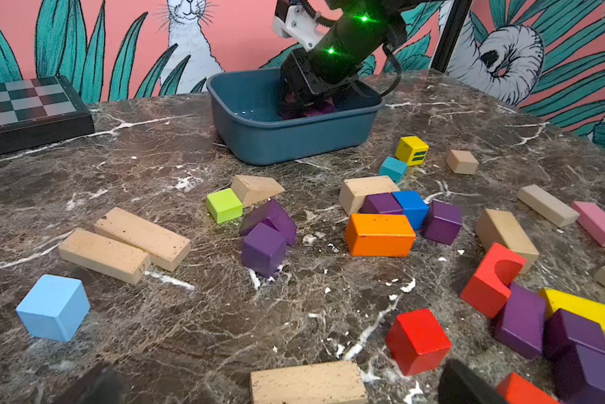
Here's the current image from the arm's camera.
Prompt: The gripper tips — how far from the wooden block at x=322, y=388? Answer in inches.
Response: approx. 5.6 in

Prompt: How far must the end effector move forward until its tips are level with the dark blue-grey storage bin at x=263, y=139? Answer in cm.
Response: approx. 32.5 cm

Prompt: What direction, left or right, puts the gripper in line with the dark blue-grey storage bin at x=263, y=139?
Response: left

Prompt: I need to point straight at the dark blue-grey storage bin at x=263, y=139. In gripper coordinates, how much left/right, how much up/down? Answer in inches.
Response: left 0.6 in, down 1.6 in

